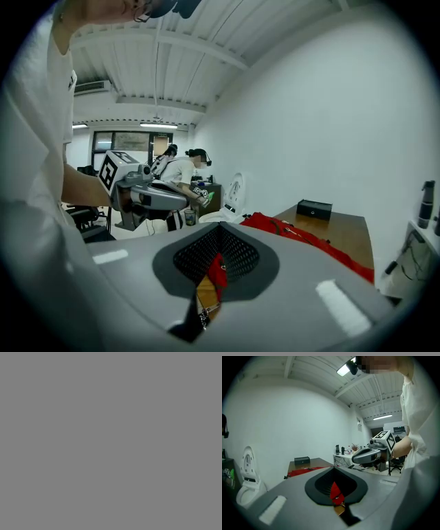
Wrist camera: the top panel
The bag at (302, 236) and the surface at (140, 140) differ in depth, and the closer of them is the bag at (302, 236).
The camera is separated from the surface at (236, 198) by 1.28 metres.
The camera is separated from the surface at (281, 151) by 0.94 metres.
